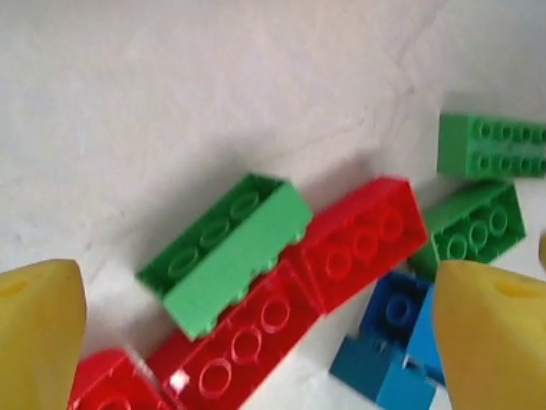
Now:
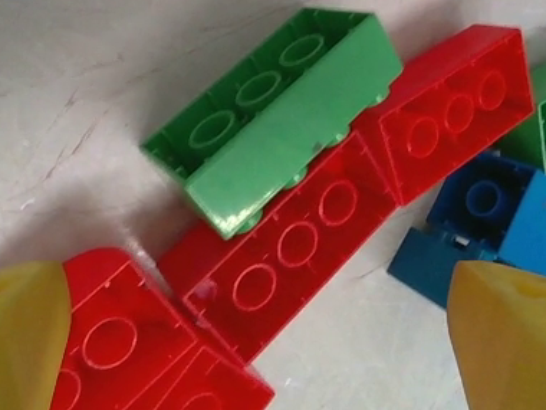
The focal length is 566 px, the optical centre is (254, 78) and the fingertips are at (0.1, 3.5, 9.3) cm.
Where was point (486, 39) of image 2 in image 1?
[382, 189]
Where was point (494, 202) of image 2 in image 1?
[405, 312]
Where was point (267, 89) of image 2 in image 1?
[220, 233]
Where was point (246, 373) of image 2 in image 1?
out of view
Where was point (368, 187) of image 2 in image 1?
[297, 302]
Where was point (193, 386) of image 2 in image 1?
out of view
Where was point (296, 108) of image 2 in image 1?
[237, 246]
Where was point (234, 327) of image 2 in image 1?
[201, 409]
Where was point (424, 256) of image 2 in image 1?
[357, 359]
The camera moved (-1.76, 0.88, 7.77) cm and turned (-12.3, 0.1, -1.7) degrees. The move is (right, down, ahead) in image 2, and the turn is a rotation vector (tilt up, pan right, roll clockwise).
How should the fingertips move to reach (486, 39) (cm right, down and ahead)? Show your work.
In image 1: (382, 189)
Lens distortion: small
With the camera's turn undone = (382, 189) rotated by (12.3, -0.1, 1.7) degrees = (377, 70)
Disparity in x = 377 - 486 = -109 px
Pixels from centre = 377 - 254 = 123 px
Depth = (focal length * move right - pixels from centre * move ahead) / disparity = (566 * (-1.76) - 123 * 7.77) / (-109) = (-996.16 - 955.71) / (-109) = -1951.87 / (-109) = 17.9 cm
Right of the camera = (x - centre x) * depth / focal length = (486 - 254) * 17.9 / 566 = 7.3 cm
Down from the camera = (y - centre y) * depth / focal length = (39 - 78) * 17.9 / 566 = -1.2 cm
Offset = (right, down, depth) - fingertips = (7.3, -1.2, 17.9) - (0.1, 3.5, 9.3) = (7.2, -4.7, 8.6) cm
Between the fingers? no
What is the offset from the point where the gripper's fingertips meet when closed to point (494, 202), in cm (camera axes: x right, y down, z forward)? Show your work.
In image 1: (405, 312)
Lens distortion: small
With the camera's turn undone = (405, 312) rotated by (12.3, -0.1, 1.7) degrees = (390, 183)
Disparity in x = 390 - 494 = -104 px
Pixels from centre = 390 - 254 = 136 px
Depth = (focal length * move right - pixels from centre * move ahead) / disparity = (566 * (-1.76) - 136 * 7.77) / (-104) = (-996.16 - 1056.72) / (-104) = -2052.88 / (-104) = 19.7 cm
Right of the camera = (x - centre x) * depth / focal length = (494 - 254) * 19.7 / 566 = 8.4 cm
Down from the camera = (y - centre y) * depth / focal length = (202 - 78) * 19.7 / 566 = 4.3 cm
Offset = (right, down, depth) - fingertips = (8.4, 4.3, 19.7) - (0.1, 3.5, 9.3) = (8.3, 0.8, 10.4) cm
Between the fingers? no
